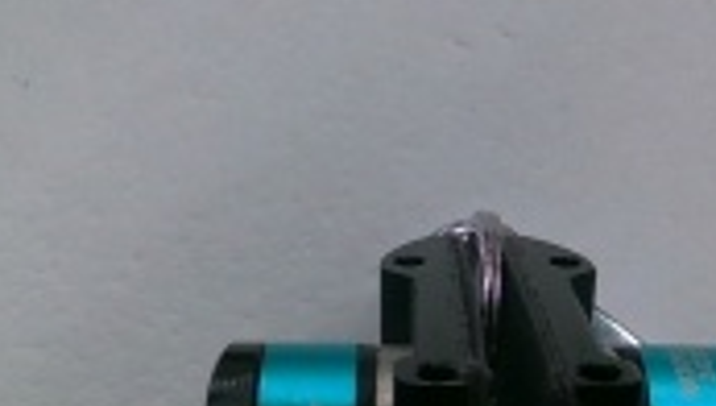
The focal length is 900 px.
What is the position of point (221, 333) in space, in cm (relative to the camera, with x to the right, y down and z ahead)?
(-1.9, 1.9, 12.7)

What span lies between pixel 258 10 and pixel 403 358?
3.19 inches

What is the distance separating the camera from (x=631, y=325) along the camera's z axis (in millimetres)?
123

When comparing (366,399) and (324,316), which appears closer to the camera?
(366,399)

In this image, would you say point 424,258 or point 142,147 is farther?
point 142,147

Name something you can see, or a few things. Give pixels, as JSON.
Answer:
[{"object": "thin silvery metal ring", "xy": [478, 229]}]

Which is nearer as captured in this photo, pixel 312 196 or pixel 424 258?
pixel 424 258

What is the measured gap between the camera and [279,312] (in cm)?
12.7

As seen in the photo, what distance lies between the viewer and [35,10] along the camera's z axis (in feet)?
0.489

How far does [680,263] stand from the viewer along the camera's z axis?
4.93 inches

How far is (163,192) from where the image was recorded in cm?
13.6

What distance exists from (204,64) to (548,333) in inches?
3.17

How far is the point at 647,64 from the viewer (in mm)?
137

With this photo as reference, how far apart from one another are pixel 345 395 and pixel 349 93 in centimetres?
6.7

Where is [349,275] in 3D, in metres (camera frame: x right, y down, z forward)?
(-0.001, 0.011, 0.128)

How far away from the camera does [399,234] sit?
130mm

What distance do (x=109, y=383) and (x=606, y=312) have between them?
0.070 metres

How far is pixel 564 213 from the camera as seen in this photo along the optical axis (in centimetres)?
12.9
